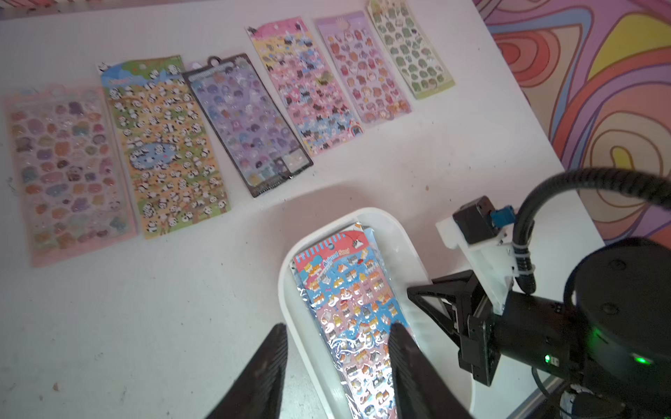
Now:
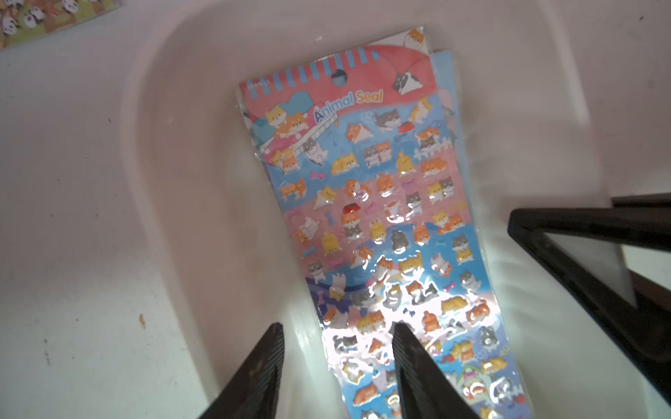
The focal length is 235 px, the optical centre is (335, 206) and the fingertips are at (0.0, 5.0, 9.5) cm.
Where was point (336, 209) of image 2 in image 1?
[337, 303]
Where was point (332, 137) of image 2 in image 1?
[332, 271]
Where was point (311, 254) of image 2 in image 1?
[330, 328]
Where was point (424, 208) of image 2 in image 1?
[373, 294]
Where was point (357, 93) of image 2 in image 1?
[339, 251]
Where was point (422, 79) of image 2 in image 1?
[362, 241]
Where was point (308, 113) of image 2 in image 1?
[321, 263]
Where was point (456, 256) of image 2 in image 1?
[391, 313]
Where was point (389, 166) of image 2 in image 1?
[356, 279]
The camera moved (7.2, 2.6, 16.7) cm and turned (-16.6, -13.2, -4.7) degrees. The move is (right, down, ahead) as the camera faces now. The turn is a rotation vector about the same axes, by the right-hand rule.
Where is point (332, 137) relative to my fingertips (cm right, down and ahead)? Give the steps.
In image 1: (332, 271)
Lens distortion: small, but non-square pixels can throw off triangulation
Depth by eye ≈ 12.0 cm
Right of the camera ≈ -0.2 cm
Down from the camera ≈ -3.3 cm
Offset = (right, down, depth) − fingertips = (-0.2, -3.3, 12.0) − (0.0, 5.0, 9.5) = (-0.2, -8.3, 2.5) cm
Is that point where the fingertips would close? no
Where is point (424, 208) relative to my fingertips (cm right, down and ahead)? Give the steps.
In image 1: (373, 294)
Lens distortion: small, but non-square pixels can throw off triangulation
Depth by eye ≈ 12.8 cm
Right of the camera = (x − centre x) × depth / focal length = (424 − 335) × 12.8 / 235 = 4.8 cm
Down from the camera = (y − centre y) × depth / focal length = (208 − 206) × 12.8 / 235 = 0.1 cm
Offset = (right, down, depth) − fingertips = (4.8, 0.1, 12.8) − (0.0, 5.0, 9.5) = (4.8, -4.9, 3.3) cm
Is that point where the fingertips would close? no
